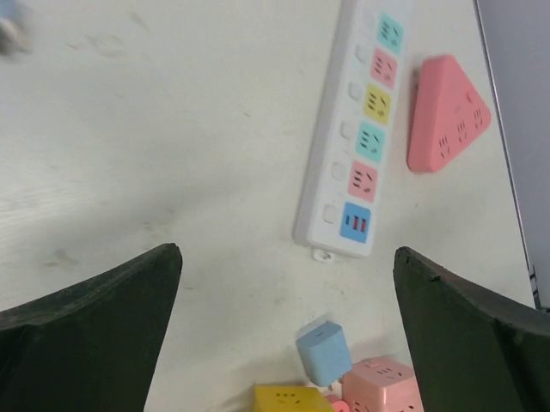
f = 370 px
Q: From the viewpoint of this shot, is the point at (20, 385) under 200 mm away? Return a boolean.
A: True
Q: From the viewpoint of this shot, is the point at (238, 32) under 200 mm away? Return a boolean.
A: False
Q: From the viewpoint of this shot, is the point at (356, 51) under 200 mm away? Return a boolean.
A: False
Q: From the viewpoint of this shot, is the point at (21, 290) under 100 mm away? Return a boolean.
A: False
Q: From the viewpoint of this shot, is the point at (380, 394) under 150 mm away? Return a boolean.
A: False
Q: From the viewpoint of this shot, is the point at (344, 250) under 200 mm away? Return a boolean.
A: False
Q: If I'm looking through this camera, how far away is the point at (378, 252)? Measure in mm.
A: Its depth is about 407 mm.
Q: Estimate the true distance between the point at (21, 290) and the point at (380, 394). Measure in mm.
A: Estimated: 294 mm.
